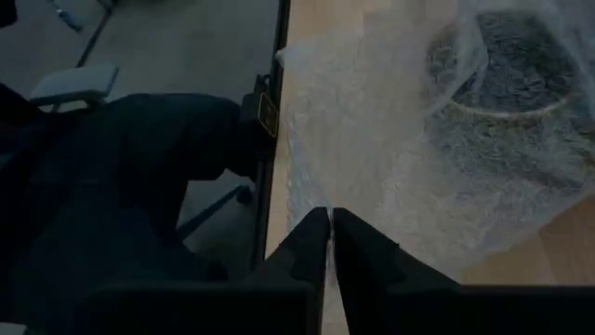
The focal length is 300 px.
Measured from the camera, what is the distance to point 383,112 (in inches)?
14.12

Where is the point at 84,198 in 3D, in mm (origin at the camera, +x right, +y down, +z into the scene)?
(-378, 52, 525)

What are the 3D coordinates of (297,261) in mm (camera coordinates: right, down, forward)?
(0, 20, 66)

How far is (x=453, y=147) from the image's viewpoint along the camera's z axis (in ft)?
0.990

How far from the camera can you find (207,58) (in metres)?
1.843

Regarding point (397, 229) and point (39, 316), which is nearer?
point (397, 229)

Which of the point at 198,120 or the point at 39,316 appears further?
the point at 198,120

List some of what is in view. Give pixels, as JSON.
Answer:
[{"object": "wrapped mug", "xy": [511, 84]}]

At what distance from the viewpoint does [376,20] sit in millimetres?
446

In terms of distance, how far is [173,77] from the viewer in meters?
1.860

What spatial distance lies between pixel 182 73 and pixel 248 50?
1.464 feet

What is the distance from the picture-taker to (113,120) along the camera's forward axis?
2.039ft

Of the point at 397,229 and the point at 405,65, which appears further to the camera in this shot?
the point at 405,65

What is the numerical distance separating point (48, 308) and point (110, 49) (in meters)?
2.426

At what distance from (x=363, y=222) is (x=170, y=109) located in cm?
65.3

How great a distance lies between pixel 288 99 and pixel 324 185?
14.6cm

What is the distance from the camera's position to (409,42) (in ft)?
1.305

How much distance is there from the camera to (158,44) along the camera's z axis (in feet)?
6.982
